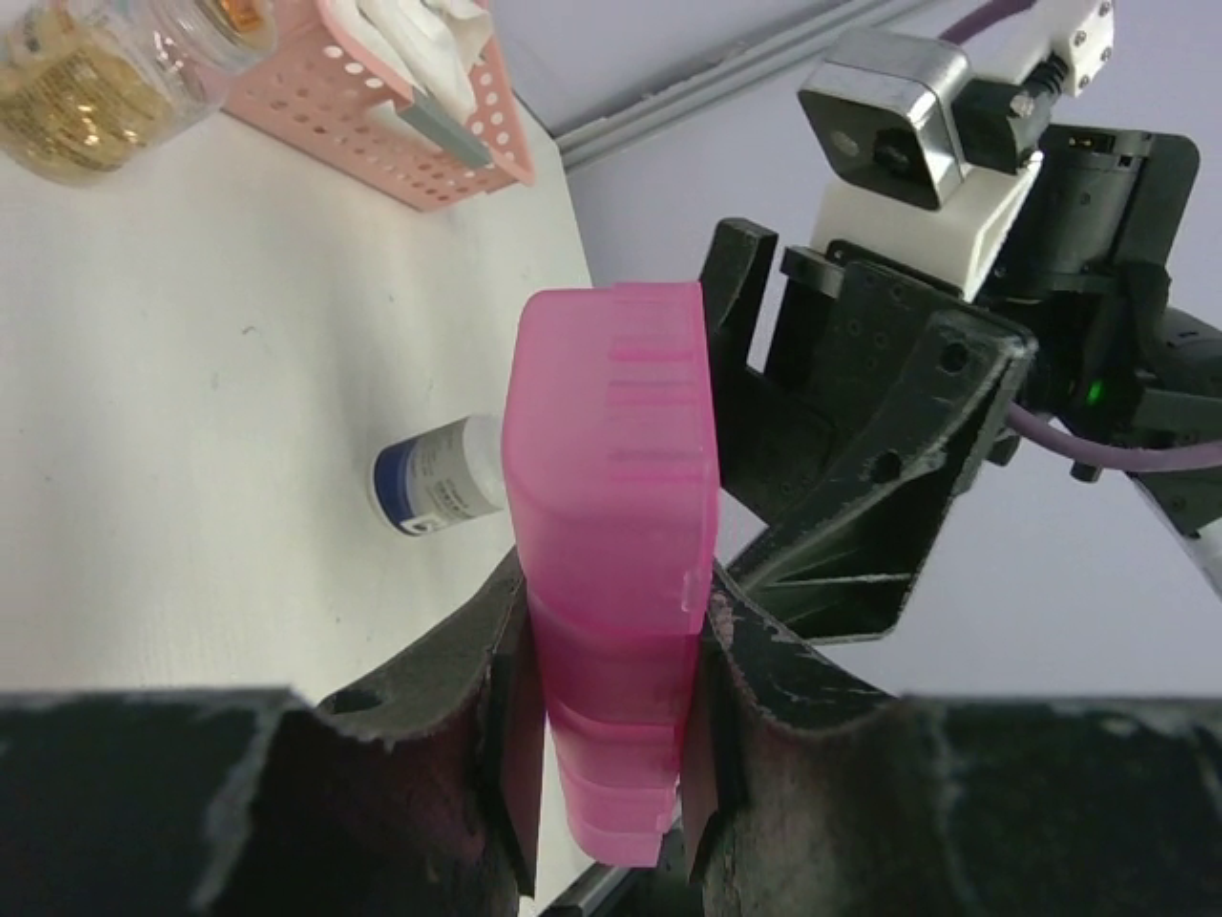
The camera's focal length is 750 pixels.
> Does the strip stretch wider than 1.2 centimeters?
yep
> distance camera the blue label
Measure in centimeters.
36.1
